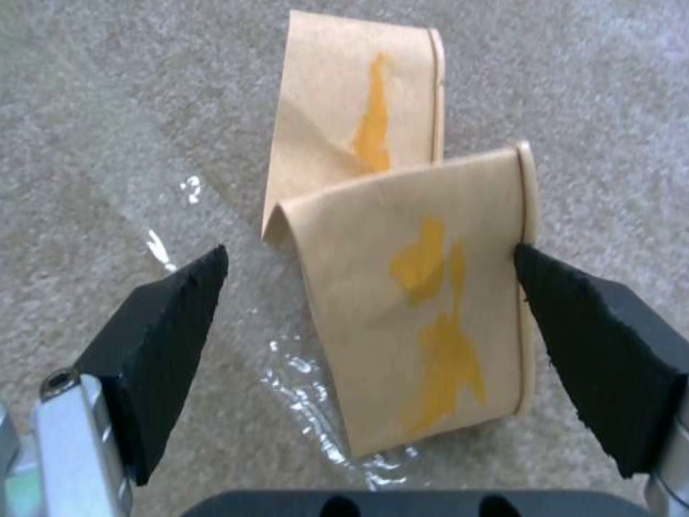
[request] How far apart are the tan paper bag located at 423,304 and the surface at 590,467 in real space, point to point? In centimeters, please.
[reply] My estimate is 10.7 centimeters.
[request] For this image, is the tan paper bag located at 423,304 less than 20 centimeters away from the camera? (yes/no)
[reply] yes
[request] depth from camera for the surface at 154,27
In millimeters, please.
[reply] I'd say 248 millimeters.
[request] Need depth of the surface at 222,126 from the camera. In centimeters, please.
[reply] I'd say 22.1 centimeters.
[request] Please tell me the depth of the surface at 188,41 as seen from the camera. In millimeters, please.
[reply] Maybe 245 millimeters.
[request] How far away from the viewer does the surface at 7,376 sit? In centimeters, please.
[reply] The surface at 7,376 sits about 16.1 centimeters away.
